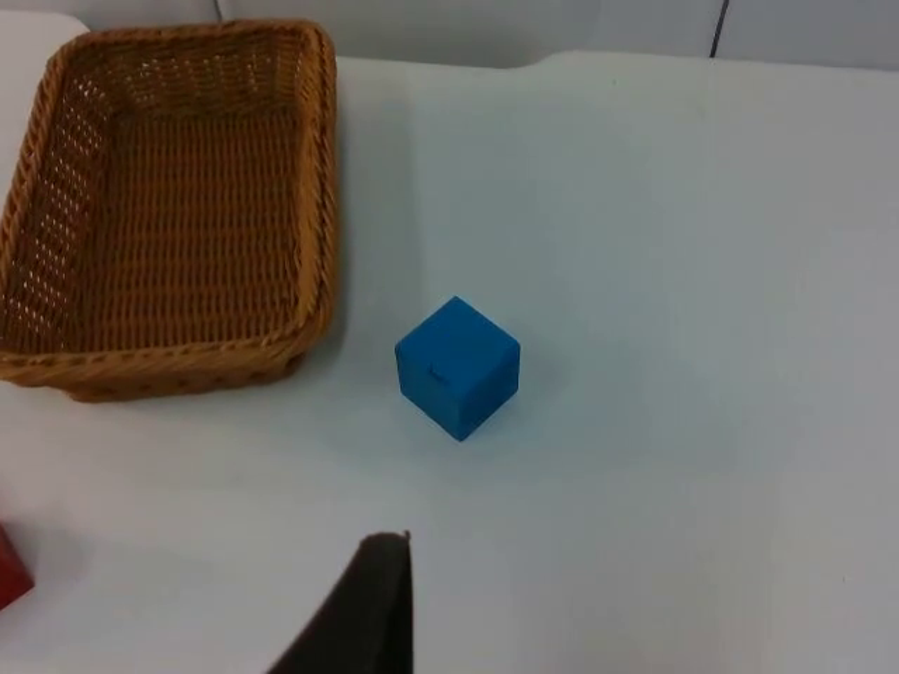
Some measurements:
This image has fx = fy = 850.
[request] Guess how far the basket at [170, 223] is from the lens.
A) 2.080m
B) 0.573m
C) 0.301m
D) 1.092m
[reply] B) 0.573m
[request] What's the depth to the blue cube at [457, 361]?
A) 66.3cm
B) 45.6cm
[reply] B) 45.6cm
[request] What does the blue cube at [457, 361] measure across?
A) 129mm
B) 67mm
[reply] B) 67mm
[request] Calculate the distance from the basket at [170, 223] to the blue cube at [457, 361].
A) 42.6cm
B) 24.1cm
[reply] B) 24.1cm
